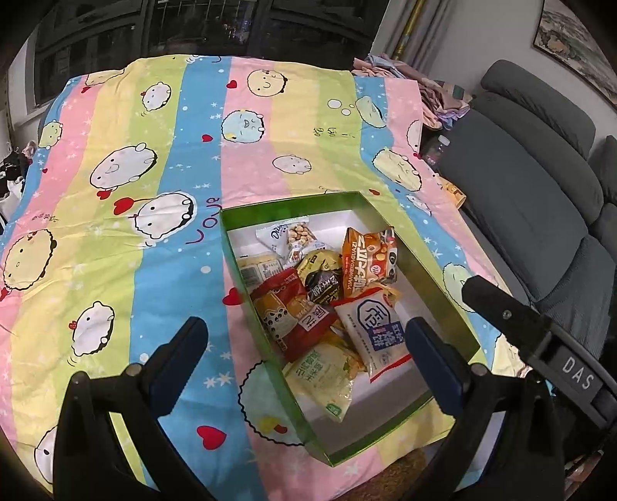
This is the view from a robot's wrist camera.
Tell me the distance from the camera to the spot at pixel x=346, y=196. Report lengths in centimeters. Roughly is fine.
33 cm
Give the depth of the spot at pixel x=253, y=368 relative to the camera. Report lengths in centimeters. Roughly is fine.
21 cm
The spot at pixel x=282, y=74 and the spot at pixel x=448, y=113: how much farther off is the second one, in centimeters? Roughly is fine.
9 cm
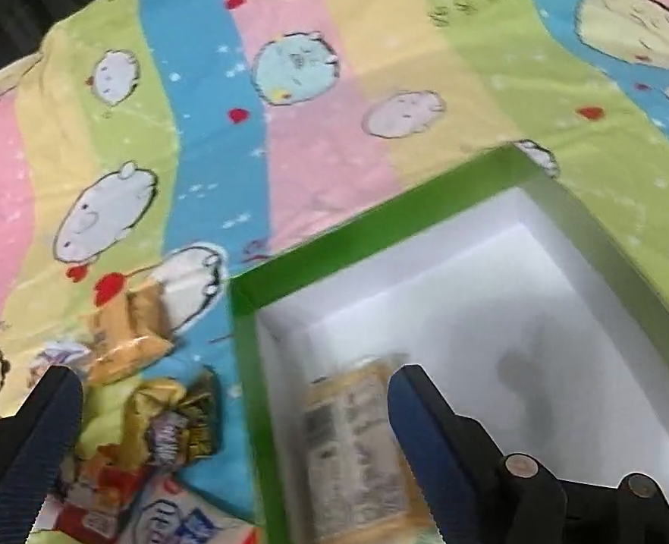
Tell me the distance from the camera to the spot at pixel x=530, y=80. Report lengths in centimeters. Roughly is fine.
41 cm
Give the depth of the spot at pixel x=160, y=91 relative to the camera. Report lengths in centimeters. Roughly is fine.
54 cm
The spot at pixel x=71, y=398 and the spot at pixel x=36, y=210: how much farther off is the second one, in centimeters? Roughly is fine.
47 cm
